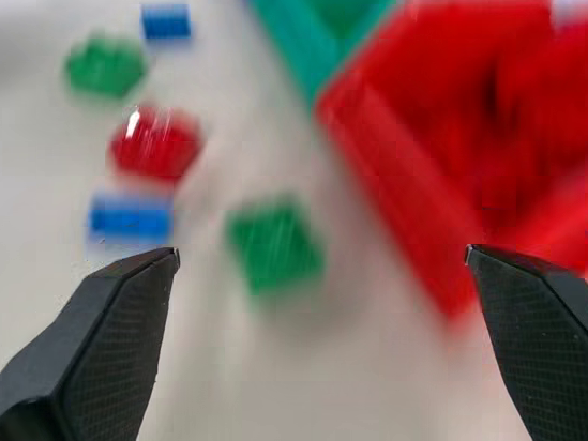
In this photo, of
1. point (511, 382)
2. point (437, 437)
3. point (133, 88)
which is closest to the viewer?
point (511, 382)

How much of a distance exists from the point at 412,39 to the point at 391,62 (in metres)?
0.013

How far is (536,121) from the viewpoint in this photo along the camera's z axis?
18.6 centimetres

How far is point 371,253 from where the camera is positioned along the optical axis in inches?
7.21

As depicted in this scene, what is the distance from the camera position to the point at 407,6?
6.91 inches

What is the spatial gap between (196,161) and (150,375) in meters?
0.151

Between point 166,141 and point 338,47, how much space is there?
3.74 inches

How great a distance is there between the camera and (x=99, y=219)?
174mm

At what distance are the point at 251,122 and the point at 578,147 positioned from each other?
0.161 meters

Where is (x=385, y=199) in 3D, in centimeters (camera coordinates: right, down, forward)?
(3.7, -0.9, 17.4)

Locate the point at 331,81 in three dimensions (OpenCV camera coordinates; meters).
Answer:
(0.018, -0.067, 0.205)

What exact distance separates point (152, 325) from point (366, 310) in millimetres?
99

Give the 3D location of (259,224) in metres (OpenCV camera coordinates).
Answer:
(-0.014, 0.001, 0.172)

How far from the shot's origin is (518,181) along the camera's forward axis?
0.579ft

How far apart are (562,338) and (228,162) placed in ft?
0.583

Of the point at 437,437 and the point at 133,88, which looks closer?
the point at 437,437

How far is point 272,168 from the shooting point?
0.709ft

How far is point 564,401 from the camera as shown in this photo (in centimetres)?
6.6

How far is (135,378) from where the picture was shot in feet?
0.248

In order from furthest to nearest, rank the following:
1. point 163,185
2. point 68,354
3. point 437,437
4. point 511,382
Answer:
1. point 163,185
2. point 437,437
3. point 511,382
4. point 68,354

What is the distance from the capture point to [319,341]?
15.7cm

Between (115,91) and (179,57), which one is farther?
(179,57)

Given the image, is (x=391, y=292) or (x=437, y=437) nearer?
(x=437, y=437)
